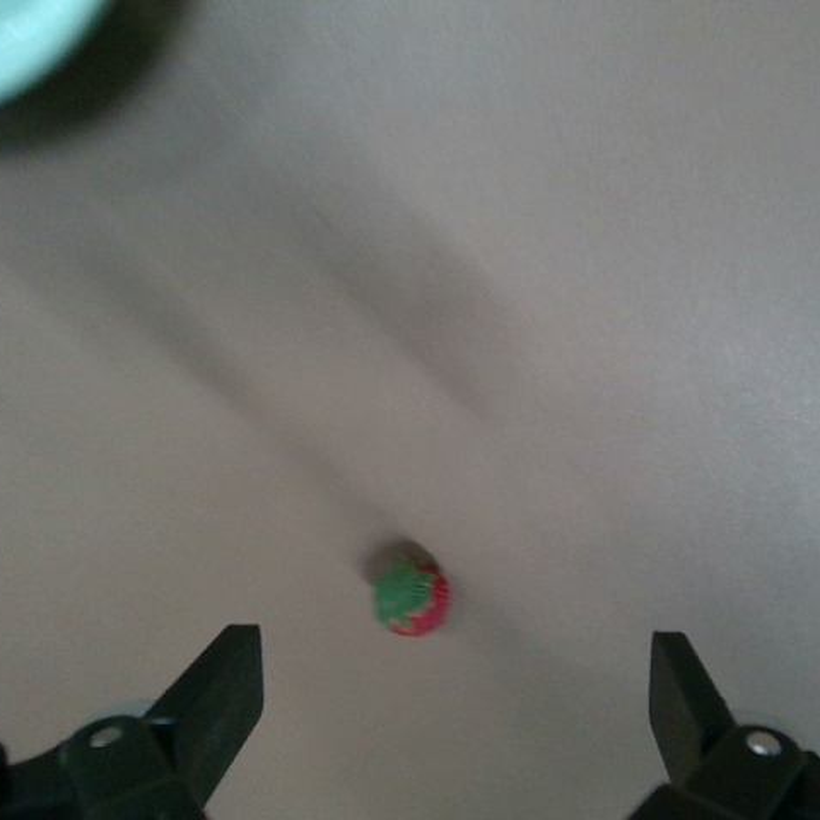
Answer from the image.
end effector to the pale mint-green plate at x=5, y=43 axial - 8 cm
TCP correction for the pale mint-green plate at x=5, y=43 - 16 cm to the left, 19 cm up
